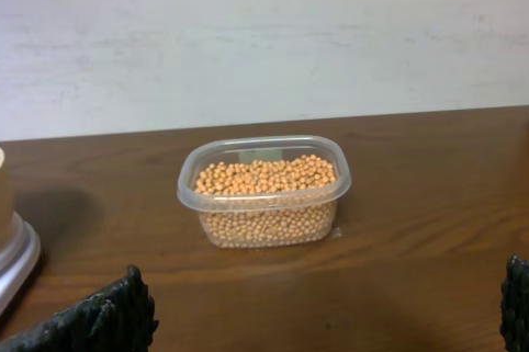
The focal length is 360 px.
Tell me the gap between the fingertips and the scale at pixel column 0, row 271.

I estimate 0.327 m.

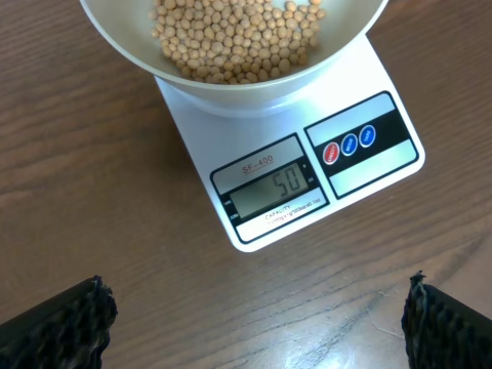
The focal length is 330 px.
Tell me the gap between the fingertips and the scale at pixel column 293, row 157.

I estimate 0.149 m.

